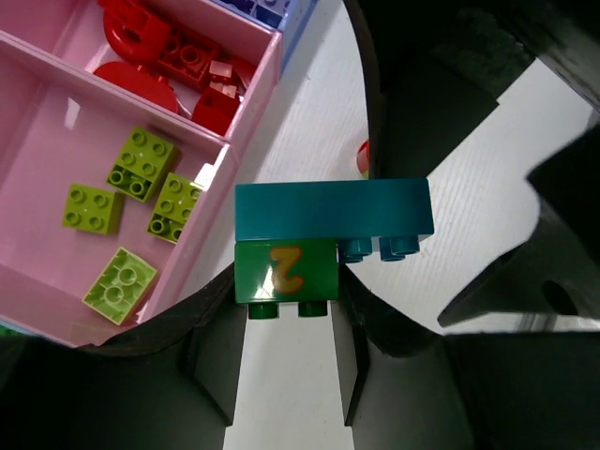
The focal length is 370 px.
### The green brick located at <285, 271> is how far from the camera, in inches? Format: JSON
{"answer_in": 4.5}

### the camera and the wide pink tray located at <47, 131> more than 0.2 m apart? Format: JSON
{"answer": true}

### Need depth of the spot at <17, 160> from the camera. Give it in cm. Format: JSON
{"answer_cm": 27.3}

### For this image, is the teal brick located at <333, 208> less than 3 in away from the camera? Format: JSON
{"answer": false}

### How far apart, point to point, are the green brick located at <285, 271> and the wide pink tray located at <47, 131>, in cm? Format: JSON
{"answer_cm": 26.3}

